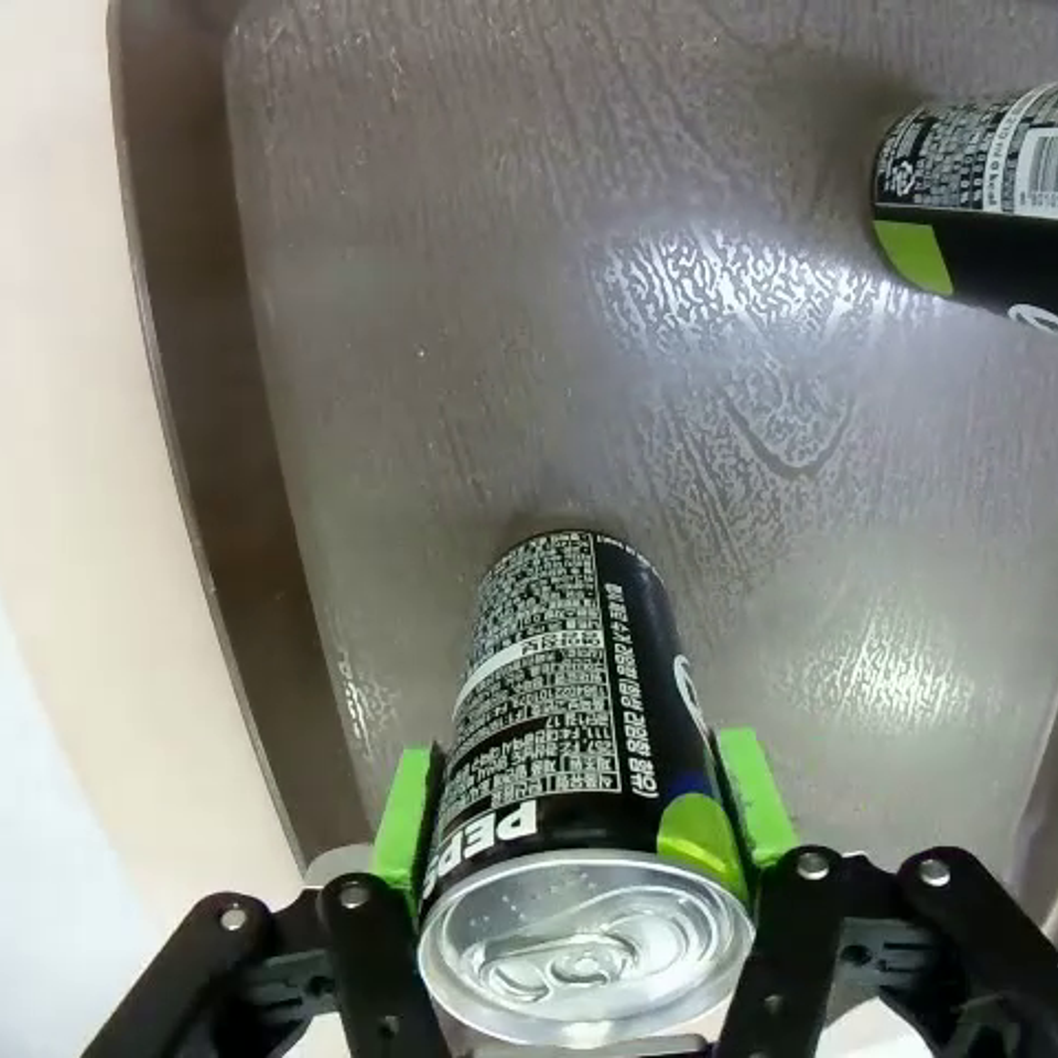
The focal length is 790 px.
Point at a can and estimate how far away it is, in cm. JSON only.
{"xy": [585, 924], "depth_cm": 10.8}
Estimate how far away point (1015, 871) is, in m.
0.291
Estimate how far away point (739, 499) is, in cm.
20.7
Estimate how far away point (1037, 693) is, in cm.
24.8
